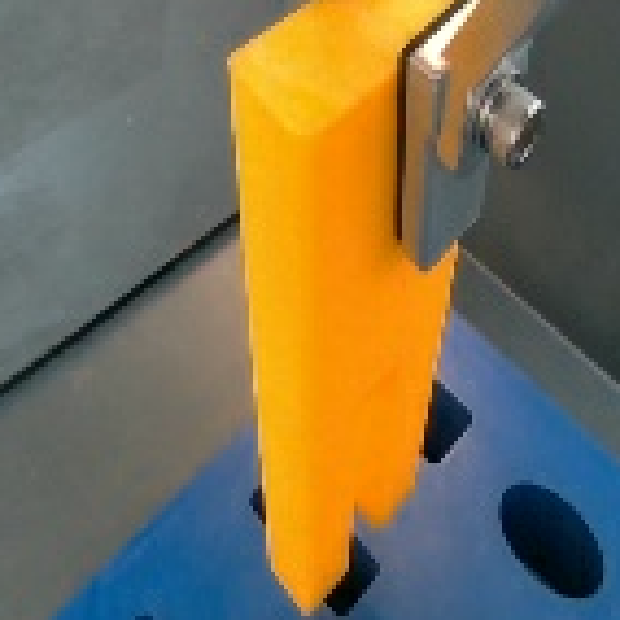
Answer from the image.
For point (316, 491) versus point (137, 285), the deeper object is point (137, 285).
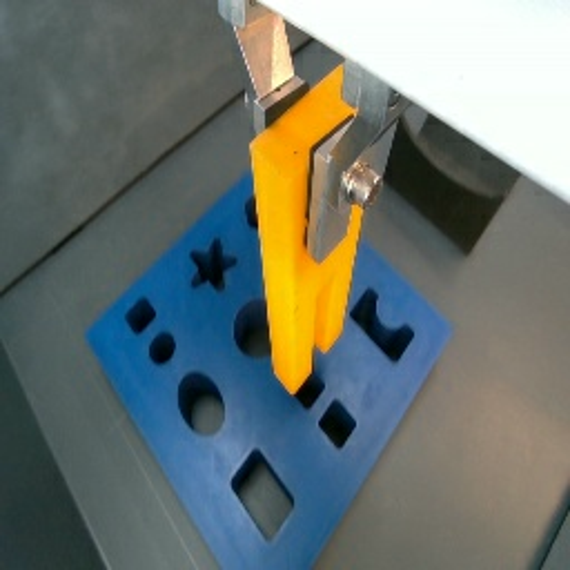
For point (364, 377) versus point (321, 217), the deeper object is point (364, 377).
